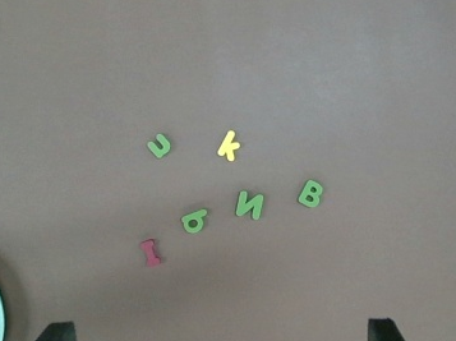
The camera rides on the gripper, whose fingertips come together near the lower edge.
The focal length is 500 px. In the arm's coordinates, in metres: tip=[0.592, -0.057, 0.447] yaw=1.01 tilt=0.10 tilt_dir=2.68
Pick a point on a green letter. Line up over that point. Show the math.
Green letter: pixel (257, 202)
Where the gripper would land: (247, 190)
Gap right in the picture ≈ 0.013 m
Gap up in the picture ≈ -0.014 m
Picture right, in the arm's axes = (cos(yaw), sin(yaw)) = (cos(1.01), sin(1.01)) = (0.532, 0.847)
Picture up, in the arm's axes = (-sin(yaw), cos(yaw)) = (-0.847, 0.532)
Move = gap right · picture right + gap up · picture up = 0.013 · (0.532, 0.847) + (-0.014) · (-0.847, 0.532) = (0.019, 0.004) m
Target = tip + move = (0.592, -0.057) + (0.019, 0.004) = (0.611, -0.053) m
Distance to move = √(0.019² + 0.004²) = 0.019 m
Lined up to begin with (within 0.02 m)? 0.019 < 0.02, so yes
